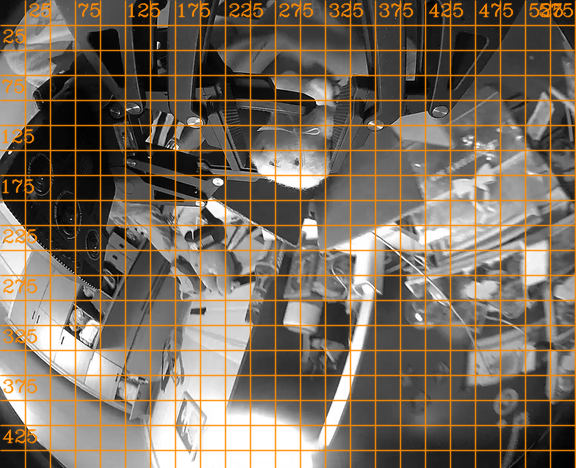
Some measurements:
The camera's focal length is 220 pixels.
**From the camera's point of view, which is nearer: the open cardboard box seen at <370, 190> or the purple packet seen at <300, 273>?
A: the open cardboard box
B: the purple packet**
A: the open cardboard box

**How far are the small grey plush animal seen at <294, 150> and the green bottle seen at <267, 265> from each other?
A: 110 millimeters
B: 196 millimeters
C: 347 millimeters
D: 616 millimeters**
C: 347 millimeters

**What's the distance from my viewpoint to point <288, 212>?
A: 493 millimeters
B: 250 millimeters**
B: 250 millimeters

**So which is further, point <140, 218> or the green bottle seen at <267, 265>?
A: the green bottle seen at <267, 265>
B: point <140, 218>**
B: point <140, 218>

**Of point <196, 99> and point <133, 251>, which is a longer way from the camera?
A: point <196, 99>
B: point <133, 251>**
B: point <133, 251>

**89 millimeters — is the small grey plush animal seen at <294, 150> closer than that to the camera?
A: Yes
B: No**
B: No

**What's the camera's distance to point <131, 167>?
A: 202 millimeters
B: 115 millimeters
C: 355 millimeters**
B: 115 millimeters

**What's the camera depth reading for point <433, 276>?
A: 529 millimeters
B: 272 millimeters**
B: 272 millimeters

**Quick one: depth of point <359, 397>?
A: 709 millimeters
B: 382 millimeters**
B: 382 millimeters

